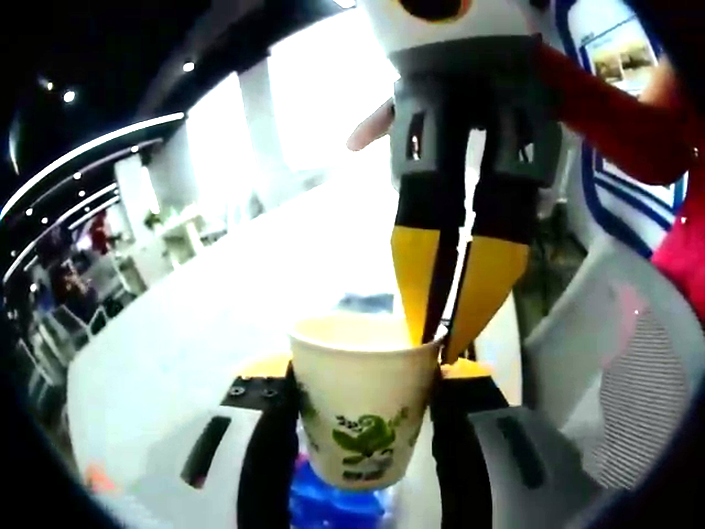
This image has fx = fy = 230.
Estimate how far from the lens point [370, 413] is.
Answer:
In this image, the depth of point [370, 413] is roughly 6.8 cm.
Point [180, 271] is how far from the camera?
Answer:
Looking through the camera, point [180, 271] is about 76.0 cm away.
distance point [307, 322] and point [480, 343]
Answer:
The estimated distance from point [480, 343] to point [307, 322] is 27.9 cm.
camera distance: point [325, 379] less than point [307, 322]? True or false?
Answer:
True.
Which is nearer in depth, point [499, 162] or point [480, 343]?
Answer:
From the camera's viewpoint, the closer of point [499, 162] and point [480, 343] is point [499, 162].
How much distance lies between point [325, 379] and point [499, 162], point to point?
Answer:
The distance separating point [325, 379] and point [499, 162] is roughly 9.8 cm.
